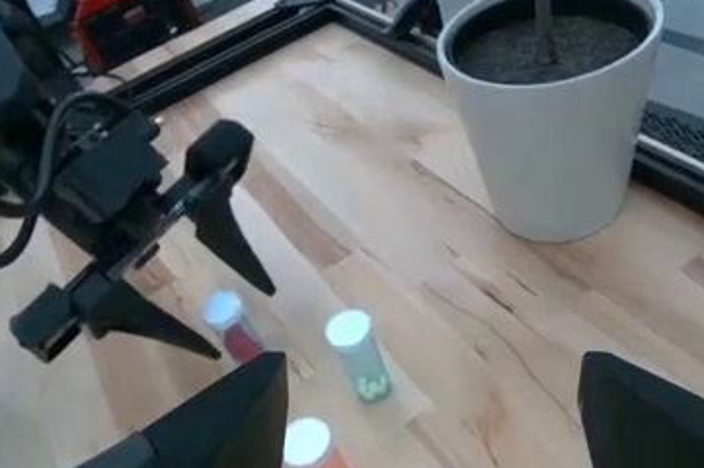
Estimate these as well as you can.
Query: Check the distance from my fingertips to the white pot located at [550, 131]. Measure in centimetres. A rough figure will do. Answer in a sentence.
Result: The white pot is located 29 cm from the end effector's fingertips.
